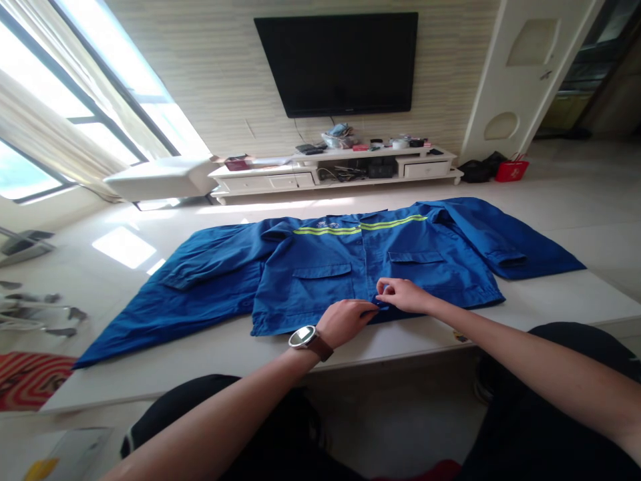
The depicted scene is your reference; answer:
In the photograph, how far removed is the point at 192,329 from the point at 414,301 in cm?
49.2

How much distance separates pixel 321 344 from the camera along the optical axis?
0.32 meters

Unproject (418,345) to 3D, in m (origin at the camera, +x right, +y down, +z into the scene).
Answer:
(0.195, 0.283, 0.378)

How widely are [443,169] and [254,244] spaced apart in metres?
1.75

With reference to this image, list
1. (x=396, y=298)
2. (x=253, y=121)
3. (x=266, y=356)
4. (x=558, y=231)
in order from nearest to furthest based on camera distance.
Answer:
(x=396, y=298), (x=266, y=356), (x=558, y=231), (x=253, y=121)

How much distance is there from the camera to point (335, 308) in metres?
0.37

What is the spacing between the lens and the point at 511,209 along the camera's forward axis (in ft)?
4.35

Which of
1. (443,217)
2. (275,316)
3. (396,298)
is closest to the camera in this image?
(396,298)

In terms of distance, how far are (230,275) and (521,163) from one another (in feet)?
8.25

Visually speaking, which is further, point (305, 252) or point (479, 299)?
point (305, 252)

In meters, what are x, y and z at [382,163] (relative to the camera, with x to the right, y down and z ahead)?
(0.523, -0.864, 1.689)

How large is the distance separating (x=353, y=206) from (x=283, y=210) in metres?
0.63

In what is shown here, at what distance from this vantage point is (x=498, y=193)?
1.58 meters

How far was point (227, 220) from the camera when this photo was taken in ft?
7.33

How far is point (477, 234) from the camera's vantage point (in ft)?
1.66

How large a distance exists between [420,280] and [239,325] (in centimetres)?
44.1

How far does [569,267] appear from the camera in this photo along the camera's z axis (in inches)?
16.07

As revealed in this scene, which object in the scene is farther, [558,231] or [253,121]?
[253,121]

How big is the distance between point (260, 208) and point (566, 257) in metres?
2.04

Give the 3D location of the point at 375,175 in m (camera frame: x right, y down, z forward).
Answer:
(0.485, -0.753, 1.765)

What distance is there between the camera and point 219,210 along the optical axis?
7.195ft

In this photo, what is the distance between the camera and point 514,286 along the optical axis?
41.3 cm

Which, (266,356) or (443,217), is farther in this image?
(443,217)
